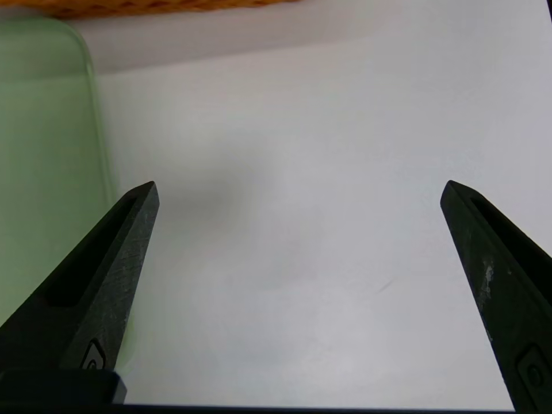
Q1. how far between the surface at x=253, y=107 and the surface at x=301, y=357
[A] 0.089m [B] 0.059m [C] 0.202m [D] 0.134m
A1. C

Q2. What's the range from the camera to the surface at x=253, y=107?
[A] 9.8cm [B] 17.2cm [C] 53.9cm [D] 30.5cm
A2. D

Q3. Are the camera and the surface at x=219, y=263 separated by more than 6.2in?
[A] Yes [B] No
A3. A

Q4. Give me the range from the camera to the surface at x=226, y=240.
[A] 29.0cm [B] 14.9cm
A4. A

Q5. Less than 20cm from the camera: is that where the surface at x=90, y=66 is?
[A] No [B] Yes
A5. A

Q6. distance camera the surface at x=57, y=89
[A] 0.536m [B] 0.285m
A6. B

